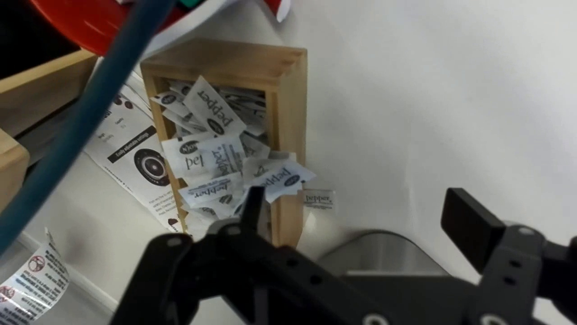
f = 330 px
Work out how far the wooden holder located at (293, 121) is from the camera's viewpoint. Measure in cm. ~22.2 cm
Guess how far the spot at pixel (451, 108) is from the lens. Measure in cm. ~21.7 cm
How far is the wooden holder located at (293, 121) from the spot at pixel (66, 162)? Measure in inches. ~5.4 in
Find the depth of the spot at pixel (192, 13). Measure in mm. ~155 mm
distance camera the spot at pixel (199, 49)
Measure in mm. ~228 mm
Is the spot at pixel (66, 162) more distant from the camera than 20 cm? No
